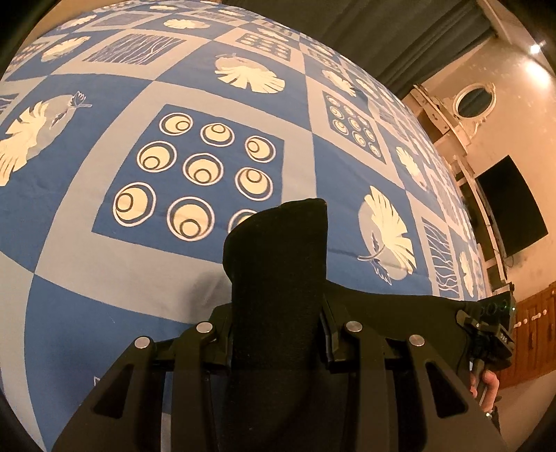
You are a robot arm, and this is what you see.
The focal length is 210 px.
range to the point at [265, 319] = 79 mm.
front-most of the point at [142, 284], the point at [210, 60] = The point at [142, 284].
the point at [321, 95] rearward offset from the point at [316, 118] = 65 mm.
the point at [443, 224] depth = 423 mm.
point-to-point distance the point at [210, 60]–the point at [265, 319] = 379 mm.
